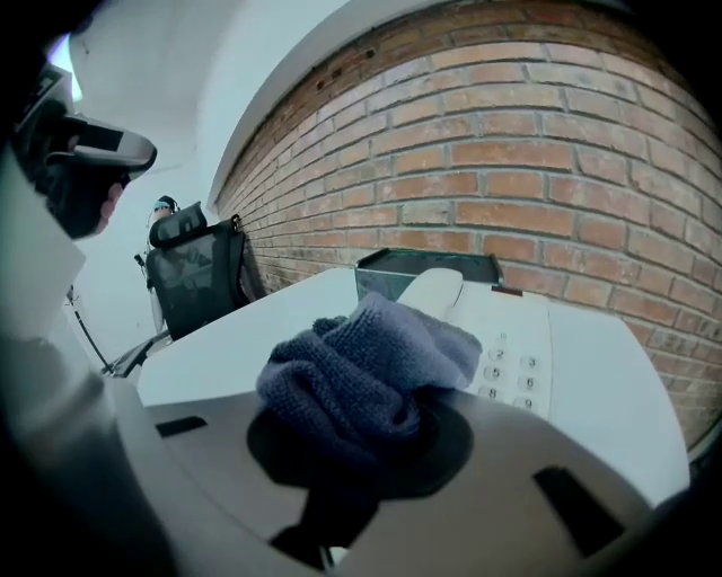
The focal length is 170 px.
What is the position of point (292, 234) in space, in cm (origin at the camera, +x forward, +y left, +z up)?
(71.1, 32.0, 23.4)

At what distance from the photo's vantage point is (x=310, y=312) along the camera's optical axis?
1.123ft

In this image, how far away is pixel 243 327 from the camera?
0.312 m

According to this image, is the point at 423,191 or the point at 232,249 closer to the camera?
the point at 423,191

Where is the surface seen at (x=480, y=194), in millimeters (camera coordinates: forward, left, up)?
(264, -219, 176)

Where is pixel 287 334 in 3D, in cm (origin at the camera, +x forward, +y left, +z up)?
(28.5, 13.9, -8.5)

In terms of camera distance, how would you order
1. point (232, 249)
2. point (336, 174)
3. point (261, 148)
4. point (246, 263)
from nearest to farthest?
point (336, 174) < point (261, 148) < point (232, 249) < point (246, 263)

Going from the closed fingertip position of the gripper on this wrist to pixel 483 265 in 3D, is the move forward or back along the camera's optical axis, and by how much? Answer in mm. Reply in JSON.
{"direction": "forward", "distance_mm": 161}

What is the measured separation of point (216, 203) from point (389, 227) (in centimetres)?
257.3

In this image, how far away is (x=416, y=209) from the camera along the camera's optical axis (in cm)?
35.4

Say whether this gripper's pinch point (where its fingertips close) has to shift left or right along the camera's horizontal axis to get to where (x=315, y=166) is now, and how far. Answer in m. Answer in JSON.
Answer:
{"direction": "left", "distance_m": 0.156}

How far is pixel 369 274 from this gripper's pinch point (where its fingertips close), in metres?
0.210

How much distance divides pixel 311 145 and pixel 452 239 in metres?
0.533

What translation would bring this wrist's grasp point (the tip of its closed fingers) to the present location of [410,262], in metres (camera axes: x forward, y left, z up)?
(0.216, -0.096, 0.102)

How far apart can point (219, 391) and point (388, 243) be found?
45.5cm

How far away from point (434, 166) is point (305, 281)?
45.3 centimetres

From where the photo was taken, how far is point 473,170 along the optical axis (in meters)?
0.252

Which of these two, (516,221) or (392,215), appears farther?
(392,215)

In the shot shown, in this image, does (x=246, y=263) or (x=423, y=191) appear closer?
(x=423, y=191)

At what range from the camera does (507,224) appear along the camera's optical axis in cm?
25.3

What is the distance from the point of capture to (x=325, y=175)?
0.473 m

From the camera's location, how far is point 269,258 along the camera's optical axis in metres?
0.996

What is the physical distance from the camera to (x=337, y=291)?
16.61 inches

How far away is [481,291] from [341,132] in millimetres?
526

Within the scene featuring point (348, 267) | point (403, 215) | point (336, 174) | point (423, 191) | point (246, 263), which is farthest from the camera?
point (246, 263)

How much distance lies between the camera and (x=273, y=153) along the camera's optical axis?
1.957 feet

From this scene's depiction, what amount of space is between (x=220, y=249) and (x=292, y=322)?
69.4cm
